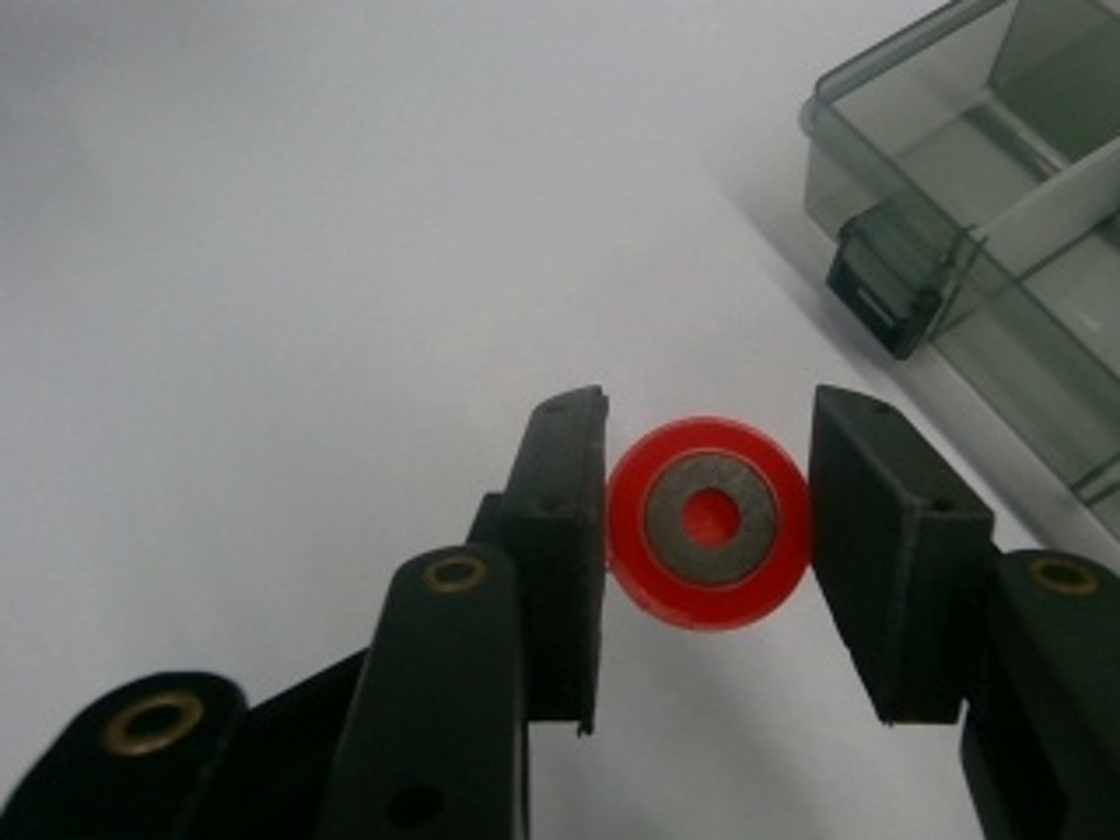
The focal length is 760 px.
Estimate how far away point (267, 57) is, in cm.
23.9
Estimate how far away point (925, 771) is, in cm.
14.7
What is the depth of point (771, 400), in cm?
17.9
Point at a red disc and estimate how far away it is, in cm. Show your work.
Position in the image: (694, 603)
Endpoints: (710, 418), (710, 628)
Size in the image = 628 - 418 = 210 px
Real size ≈ 2.4 cm
Distance from the camera = focal length × real size / size in the image = 760 × 2.4 / 210 = 8.7 cm
